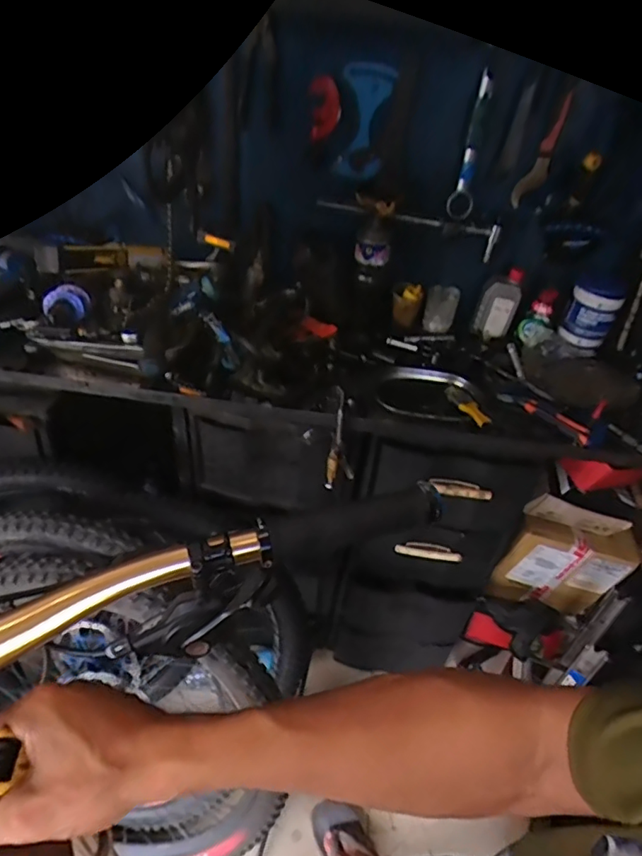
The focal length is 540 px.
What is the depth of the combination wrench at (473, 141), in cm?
103.9
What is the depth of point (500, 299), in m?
1.170
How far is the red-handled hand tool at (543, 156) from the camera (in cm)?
104.6
